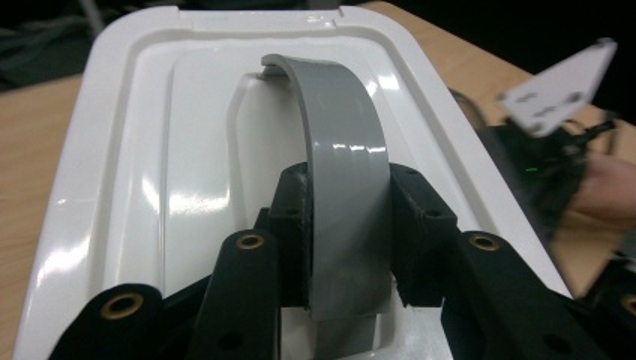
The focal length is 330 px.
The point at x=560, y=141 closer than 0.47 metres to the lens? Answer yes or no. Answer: Yes.
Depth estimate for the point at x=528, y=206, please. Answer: 0.259 metres.
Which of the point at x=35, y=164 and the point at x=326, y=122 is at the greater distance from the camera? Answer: The point at x=35, y=164.
